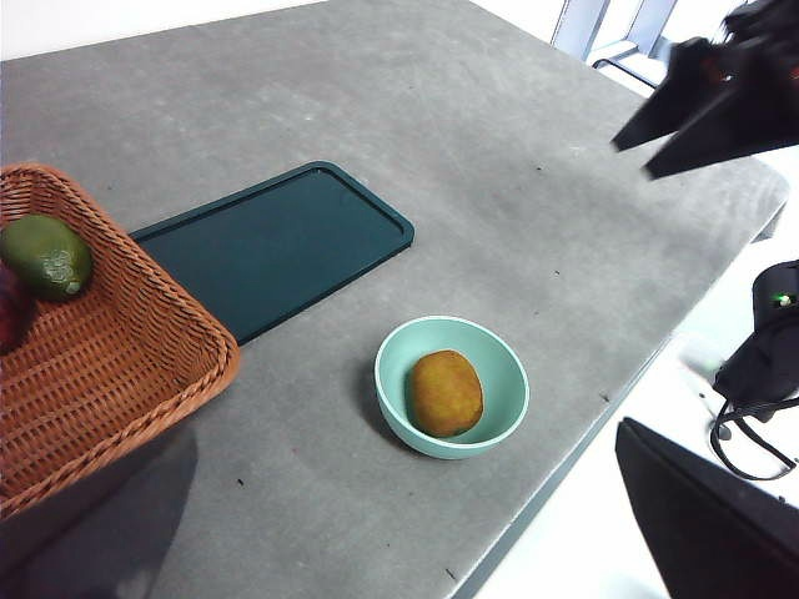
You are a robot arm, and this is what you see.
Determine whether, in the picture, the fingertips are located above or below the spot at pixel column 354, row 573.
above
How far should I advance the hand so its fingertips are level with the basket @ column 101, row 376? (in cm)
27.3
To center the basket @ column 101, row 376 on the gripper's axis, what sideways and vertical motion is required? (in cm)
left by 23.0, down by 13.1
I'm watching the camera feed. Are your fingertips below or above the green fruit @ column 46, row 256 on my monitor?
below
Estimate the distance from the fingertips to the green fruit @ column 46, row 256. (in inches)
16.2
